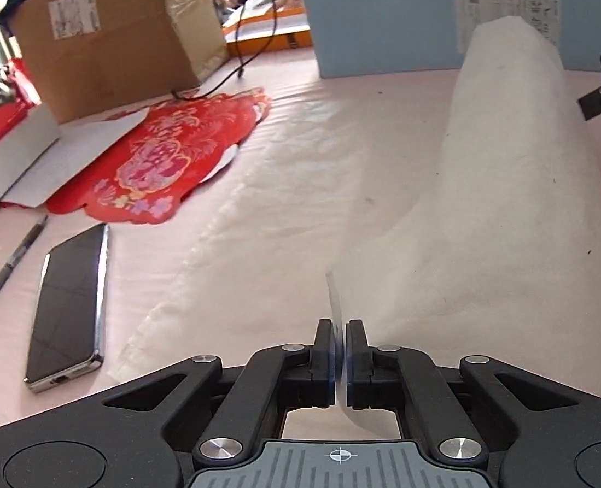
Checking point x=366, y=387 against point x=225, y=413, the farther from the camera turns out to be point x=366, y=387.
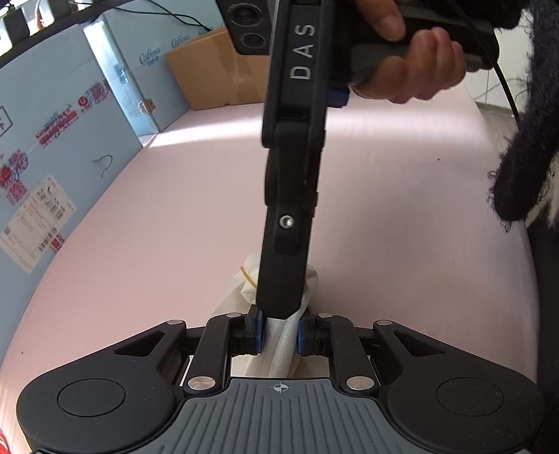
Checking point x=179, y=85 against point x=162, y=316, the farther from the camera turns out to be point x=179, y=85.
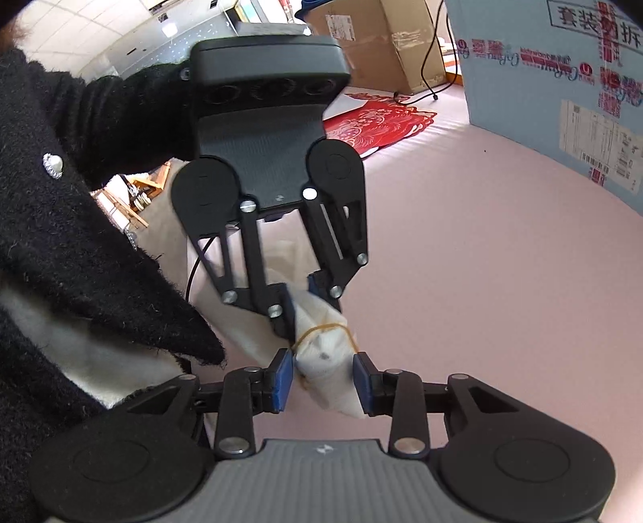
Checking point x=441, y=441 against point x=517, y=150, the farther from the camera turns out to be point x=517, y=150.
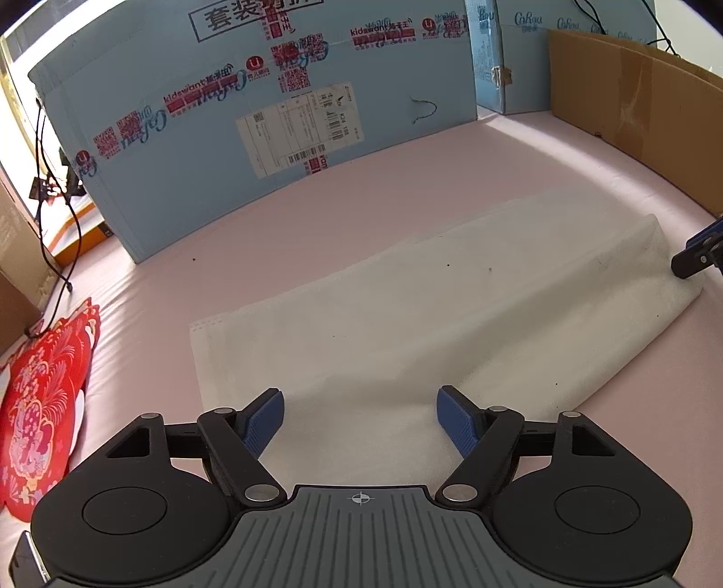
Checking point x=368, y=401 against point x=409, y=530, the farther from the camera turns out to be point x=368, y=401.
